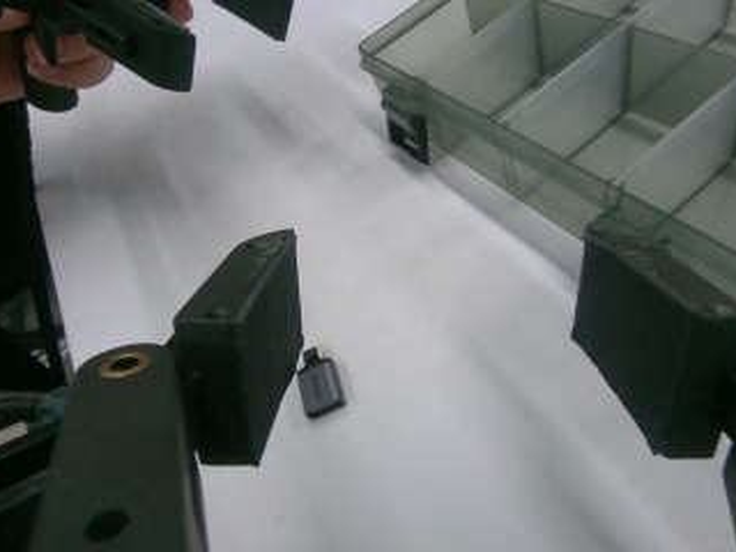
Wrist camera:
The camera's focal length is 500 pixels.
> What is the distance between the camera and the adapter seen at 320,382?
18 cm.
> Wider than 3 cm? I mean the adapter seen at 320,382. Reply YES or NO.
NO.
